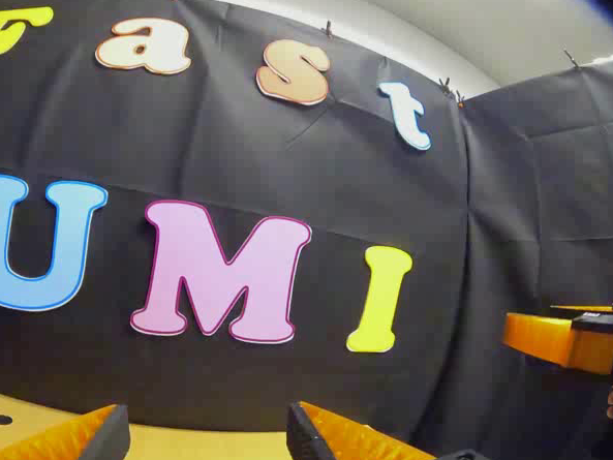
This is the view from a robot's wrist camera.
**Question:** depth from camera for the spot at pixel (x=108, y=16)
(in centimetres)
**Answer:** Around 64 centimetres

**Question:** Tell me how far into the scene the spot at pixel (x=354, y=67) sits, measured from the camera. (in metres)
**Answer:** Around 0.95 metres

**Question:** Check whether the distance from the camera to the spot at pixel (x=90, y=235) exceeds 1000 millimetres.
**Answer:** No

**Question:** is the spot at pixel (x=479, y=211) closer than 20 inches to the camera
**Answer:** No

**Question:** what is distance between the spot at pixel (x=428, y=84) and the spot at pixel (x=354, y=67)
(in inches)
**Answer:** Around 14 inches

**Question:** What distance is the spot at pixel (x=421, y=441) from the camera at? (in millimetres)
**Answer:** Around 843 millimetres

